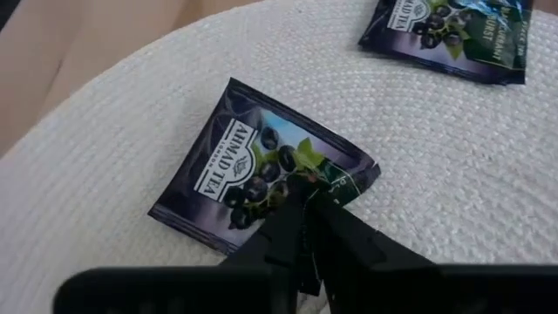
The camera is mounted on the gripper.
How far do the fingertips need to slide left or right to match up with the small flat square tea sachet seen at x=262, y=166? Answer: 0.7 inches to the left.
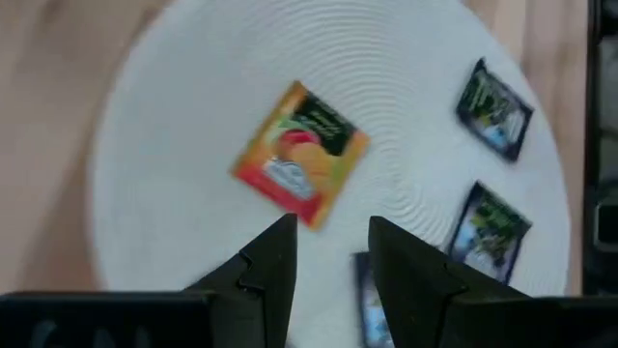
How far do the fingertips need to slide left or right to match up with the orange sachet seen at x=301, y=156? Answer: 0.7 inches to the left.
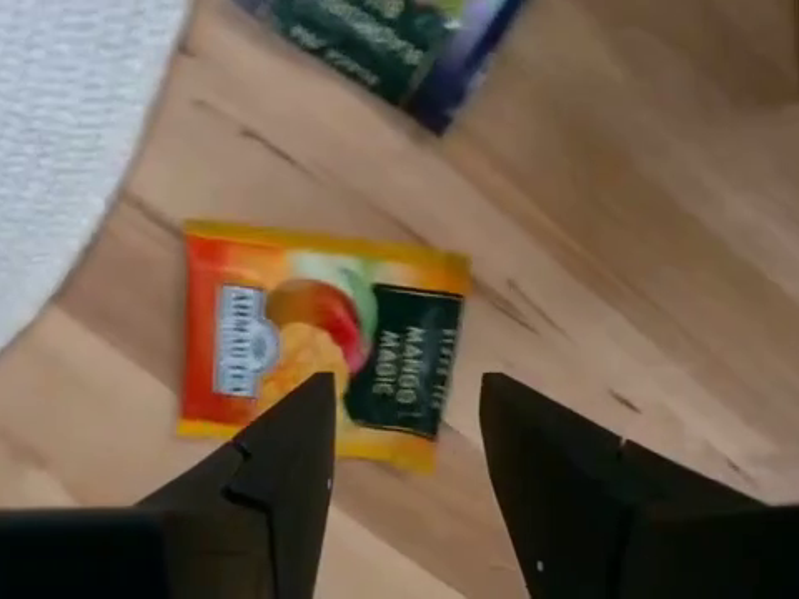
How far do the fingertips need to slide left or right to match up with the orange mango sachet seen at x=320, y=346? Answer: 0.9 inches to the left.
